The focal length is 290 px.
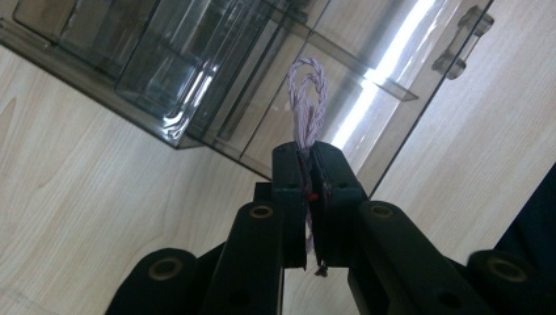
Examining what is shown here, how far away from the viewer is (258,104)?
0.227m

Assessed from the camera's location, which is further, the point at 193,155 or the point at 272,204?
the point at 193,155

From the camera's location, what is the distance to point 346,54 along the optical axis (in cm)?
22.1

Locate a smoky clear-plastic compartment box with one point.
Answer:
[198, 67]

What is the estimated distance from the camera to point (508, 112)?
222mm

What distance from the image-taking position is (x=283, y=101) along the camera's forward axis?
22.6cm

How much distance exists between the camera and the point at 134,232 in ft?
0.791

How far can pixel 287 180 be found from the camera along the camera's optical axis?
0.084 metres

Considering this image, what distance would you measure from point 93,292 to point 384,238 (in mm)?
279

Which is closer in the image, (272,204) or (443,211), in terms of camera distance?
(272,204)

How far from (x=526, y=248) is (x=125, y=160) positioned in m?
0.355

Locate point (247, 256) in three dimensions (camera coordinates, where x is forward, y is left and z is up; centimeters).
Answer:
(6.0, 0.6, -2.1)

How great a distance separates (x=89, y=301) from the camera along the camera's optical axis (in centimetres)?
24.8

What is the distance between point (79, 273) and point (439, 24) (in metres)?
0.362

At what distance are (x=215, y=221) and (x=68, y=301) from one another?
0.151 meters

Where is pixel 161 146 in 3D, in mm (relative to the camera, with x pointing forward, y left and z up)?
(233, 95, 9)

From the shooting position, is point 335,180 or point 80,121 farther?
point 80,121

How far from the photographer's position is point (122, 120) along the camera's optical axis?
23.2 cm
